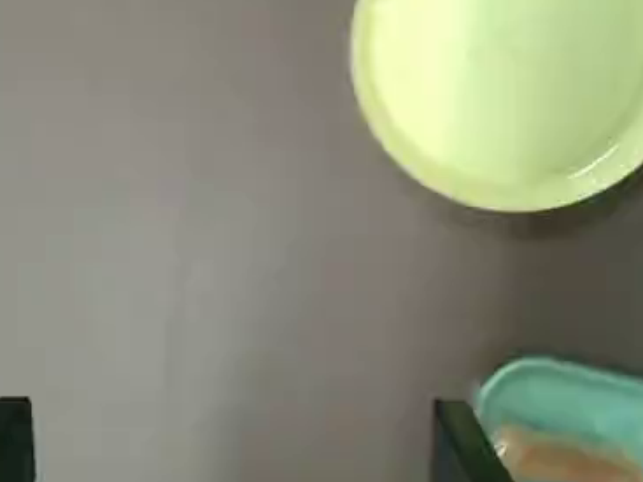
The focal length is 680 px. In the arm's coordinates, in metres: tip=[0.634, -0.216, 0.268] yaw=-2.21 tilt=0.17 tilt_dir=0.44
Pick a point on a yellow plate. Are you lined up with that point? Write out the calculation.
Yellow plate: at (528, 25)
Going straight down, the gripper lands at: (331, 249)
Offset right in the image ≈ 0.113 m
Offset up in the image ≈ 0.133 m
Image right, in the arm's axes = (cos(yaw), sin(yaw)) = (cos(-2.21), sin(-2.21)) = (-0.597, -0.803)
Image up, in the arm's axes = (-sin(yaw), cos(yaw)) = (0.803, -0.597)
Move = offset right × image right + offset up × image up = 0.113 × (-0.597, -0.803) + 0.133 × (0.803, -0.597) = (0.039, -0.170) m
Goal = tip + move = (0.634, -0.216) + (0.039, -0.170) = (0.673, -0.386) m
Distance to move = √(0.039² + (-0.170)²) = 0.174 m
Lined up (within 0.02 m)? 0.174 ≥ 0.02, so no
